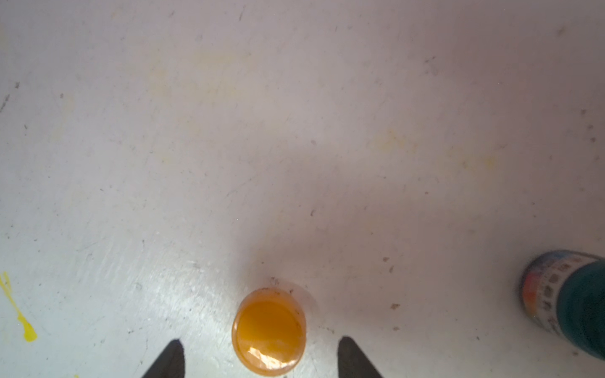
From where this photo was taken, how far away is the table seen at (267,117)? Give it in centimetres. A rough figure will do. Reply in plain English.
I'd say 13 centimetres.
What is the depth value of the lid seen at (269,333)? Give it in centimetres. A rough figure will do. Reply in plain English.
Depth: 12 centimetres.
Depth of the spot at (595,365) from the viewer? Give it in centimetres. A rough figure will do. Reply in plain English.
Maybe 14 centimetres.
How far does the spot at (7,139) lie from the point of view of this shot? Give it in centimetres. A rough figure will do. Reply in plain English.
It's about 13 centimetres away.
